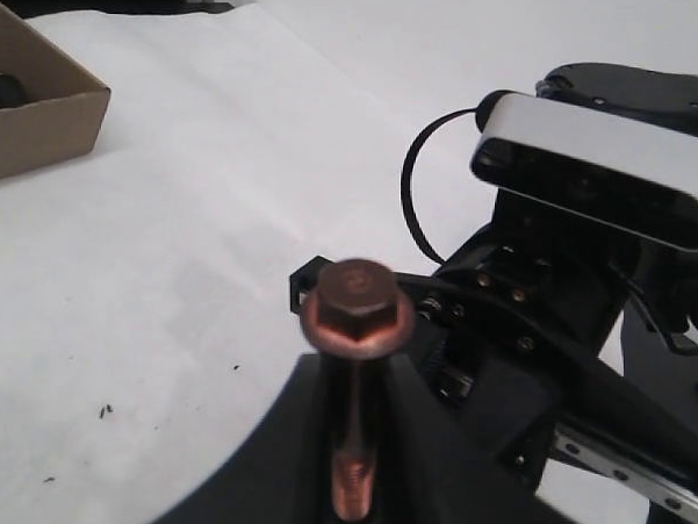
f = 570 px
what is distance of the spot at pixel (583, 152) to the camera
about 17.4cm
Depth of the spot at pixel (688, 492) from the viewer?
about 17.1cm
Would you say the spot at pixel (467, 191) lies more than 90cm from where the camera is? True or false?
false
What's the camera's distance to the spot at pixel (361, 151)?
about 58.5cm
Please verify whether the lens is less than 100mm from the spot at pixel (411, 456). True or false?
true
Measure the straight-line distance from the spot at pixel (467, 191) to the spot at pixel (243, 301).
about 37.6cm
